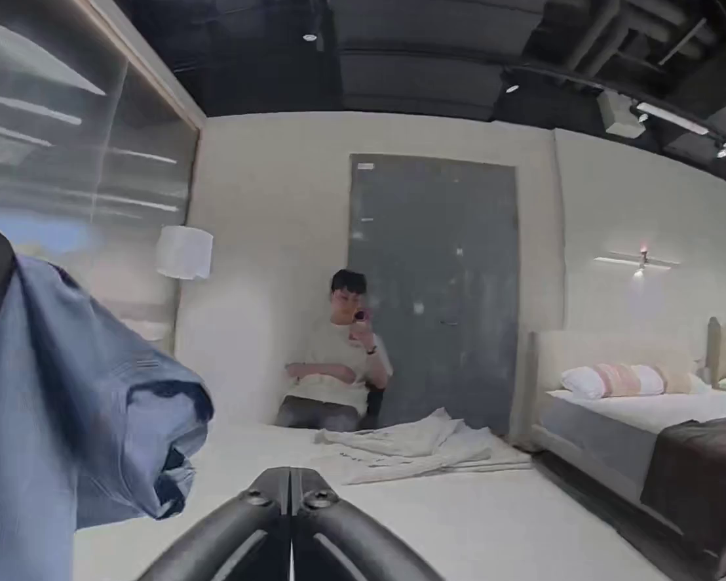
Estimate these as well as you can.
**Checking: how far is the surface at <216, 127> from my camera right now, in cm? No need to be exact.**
300 cm

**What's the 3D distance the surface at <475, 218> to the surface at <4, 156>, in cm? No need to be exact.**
310 cm

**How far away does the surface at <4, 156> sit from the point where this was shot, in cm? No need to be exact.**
99 cm

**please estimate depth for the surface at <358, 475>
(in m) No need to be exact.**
0.82 m

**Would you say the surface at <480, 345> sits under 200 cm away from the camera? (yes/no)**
no

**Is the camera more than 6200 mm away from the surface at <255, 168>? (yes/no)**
no

